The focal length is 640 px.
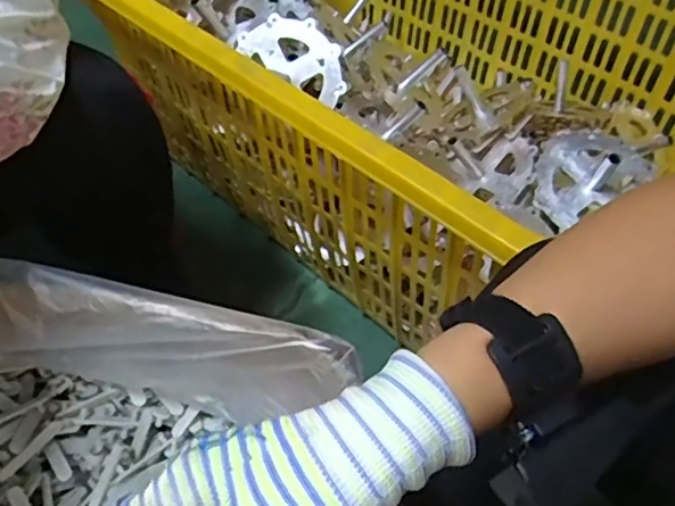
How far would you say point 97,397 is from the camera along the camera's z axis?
0.55 m

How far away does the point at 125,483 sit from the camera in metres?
0.54

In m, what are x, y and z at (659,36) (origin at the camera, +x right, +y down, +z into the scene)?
(0.403, -0.271, 0.774)

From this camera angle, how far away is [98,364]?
1.708ft

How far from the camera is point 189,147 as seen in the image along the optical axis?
89.4 centimetres

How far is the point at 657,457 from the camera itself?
411mm

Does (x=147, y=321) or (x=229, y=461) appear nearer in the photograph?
(x=229, y=461)

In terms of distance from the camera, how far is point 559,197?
0.68m

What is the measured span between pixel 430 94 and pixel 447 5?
29.2cm

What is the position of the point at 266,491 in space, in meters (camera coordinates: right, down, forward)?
(-0.026, 0.087, 0.246)

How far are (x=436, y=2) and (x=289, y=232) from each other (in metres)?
0.46

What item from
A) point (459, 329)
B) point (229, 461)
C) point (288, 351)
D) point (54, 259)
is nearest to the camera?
point (229, 461)

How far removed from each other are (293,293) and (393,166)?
1.387ft

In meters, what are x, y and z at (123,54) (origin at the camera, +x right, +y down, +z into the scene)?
(-0.286, -0.267, 0.832)

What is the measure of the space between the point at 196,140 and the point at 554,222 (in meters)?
0.47

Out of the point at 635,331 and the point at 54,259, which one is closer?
the point at 635,331

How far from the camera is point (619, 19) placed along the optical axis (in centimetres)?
79.5

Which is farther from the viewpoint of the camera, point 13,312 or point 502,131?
point 502,131

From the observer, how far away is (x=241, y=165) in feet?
2.63

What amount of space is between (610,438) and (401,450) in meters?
0.11

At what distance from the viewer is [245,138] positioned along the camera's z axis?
73.3 centimetres

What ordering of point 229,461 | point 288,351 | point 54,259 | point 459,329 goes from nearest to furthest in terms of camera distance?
point 229,461, point 459,329, point 288,351, point 54,259

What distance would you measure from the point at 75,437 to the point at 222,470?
352mm
